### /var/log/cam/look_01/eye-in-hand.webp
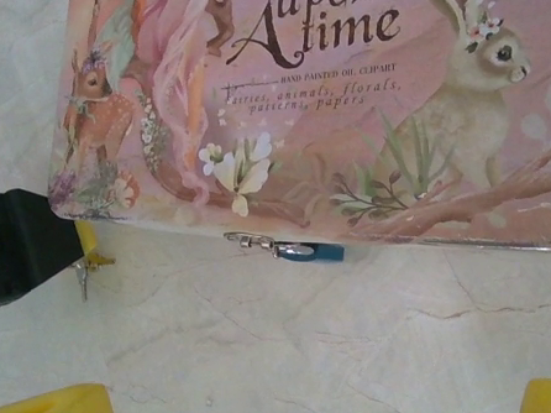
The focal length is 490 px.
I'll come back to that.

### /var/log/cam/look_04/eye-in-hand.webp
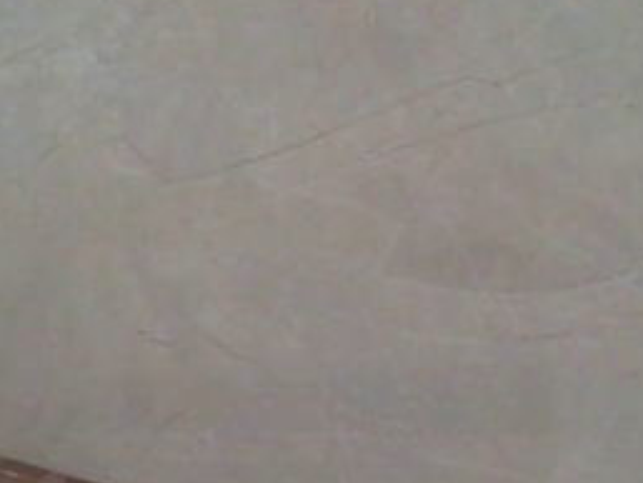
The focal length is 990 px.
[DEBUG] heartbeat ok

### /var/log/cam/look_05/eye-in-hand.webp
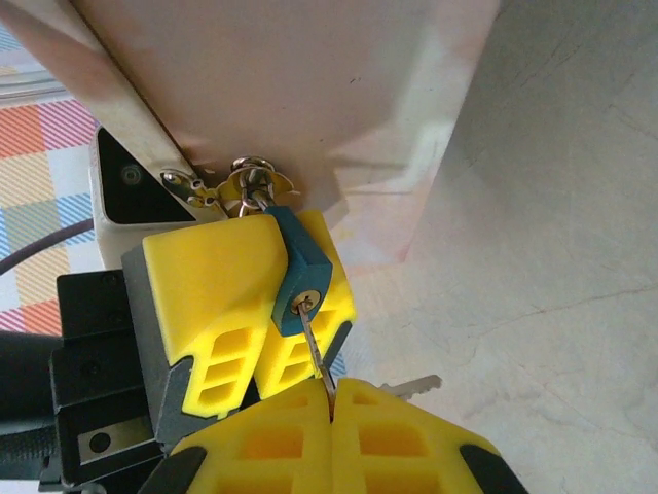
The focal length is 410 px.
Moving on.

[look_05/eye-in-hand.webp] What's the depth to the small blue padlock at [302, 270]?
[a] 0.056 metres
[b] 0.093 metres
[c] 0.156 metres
[b] 0.093 metres
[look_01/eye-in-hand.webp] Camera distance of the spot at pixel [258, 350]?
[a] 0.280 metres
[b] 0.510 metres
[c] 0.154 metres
[a] 0.280 metres
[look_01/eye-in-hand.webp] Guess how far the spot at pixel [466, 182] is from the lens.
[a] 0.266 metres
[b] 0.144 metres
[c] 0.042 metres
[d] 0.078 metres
[b] 0.144 metres
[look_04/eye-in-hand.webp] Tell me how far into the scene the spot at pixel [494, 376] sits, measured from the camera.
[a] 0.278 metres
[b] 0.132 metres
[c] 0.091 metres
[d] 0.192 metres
[d] 0.192 metres
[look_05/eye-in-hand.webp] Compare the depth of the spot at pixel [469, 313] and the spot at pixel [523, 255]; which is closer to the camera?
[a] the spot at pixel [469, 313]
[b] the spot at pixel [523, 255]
[b] the spot at pixel [523, 255]
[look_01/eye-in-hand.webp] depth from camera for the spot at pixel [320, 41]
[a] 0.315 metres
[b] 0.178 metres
[b] 0.178 metres
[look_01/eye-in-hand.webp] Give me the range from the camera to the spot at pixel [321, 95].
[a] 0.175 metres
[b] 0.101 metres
[a] 0.175 metres
